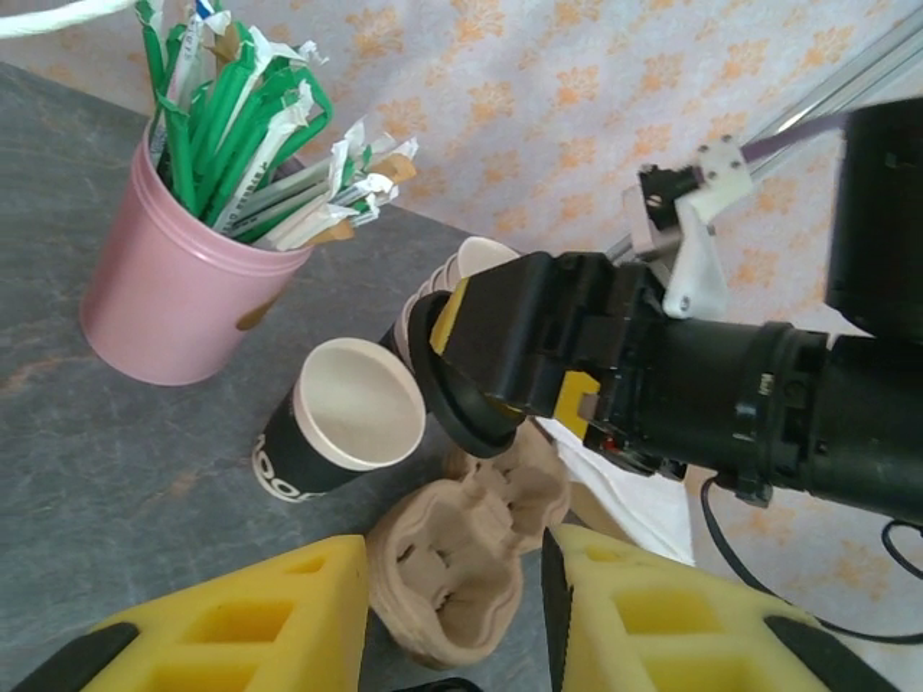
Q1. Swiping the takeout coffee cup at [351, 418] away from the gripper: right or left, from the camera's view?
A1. left

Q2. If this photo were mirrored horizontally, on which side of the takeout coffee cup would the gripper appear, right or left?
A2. left

